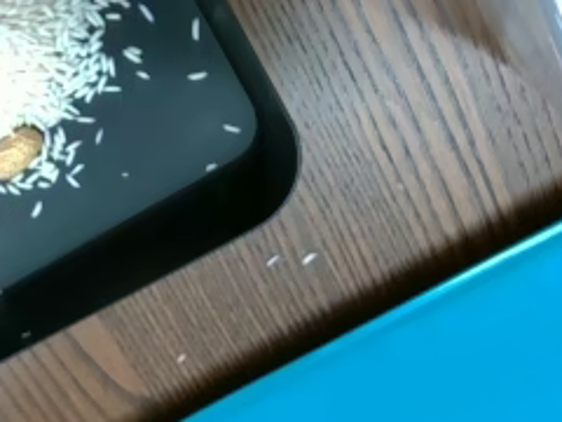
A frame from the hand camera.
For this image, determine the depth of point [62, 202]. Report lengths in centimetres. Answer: 27.4 cm
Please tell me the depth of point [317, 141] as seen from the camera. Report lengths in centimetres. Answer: 28.0 cm
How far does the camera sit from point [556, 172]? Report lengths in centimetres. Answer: 29.6 cm
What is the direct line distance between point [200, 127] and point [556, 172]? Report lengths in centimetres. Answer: 13.2 cm
